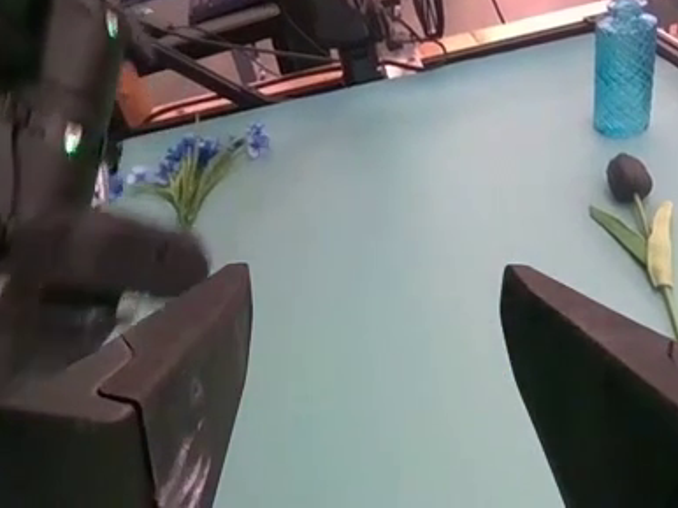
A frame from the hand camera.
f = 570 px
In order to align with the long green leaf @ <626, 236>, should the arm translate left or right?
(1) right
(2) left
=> (1)
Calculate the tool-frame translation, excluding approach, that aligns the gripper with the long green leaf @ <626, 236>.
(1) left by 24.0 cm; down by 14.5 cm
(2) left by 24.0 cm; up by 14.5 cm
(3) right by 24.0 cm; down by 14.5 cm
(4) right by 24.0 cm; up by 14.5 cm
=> (3)
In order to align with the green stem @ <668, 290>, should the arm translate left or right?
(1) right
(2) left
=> (1)
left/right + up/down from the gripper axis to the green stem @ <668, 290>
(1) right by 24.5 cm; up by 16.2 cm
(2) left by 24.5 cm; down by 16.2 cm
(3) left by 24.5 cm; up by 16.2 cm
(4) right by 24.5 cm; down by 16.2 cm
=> (4)
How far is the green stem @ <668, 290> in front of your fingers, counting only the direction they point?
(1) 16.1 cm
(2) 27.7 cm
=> (2)
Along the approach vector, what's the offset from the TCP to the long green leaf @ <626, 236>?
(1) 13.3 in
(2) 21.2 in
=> (1)
